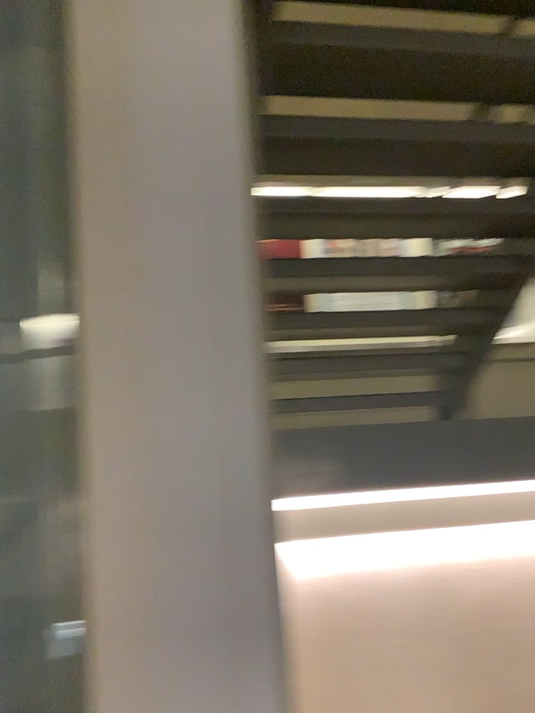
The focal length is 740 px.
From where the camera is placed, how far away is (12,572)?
1.39m

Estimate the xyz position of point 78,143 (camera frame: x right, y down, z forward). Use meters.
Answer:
(-0.36, -0.40, 1.42)

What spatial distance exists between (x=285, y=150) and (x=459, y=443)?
6.72 ft

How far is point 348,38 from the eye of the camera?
2.40 meters

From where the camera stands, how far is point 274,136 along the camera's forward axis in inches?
103

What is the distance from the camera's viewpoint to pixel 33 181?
4.87ft

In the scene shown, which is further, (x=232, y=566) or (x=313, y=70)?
(x=313, y=70)

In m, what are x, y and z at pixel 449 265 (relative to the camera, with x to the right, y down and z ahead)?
(0.78, -0.39, 3.20)

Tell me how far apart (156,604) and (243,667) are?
202mm

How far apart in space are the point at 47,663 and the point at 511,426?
3.42 meters

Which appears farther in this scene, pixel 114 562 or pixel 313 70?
pixel 313 70

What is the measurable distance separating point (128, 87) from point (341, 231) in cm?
163

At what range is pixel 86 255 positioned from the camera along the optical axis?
139cm

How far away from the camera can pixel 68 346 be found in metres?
1.39

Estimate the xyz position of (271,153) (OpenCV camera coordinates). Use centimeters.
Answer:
(1, -73, 268)

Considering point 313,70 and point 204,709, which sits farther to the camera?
point 313,70

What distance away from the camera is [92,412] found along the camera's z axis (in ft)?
4.61

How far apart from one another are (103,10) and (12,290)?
59cm

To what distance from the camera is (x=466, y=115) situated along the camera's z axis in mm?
2680

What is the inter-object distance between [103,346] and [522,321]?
105 inches

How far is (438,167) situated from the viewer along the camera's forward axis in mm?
2907
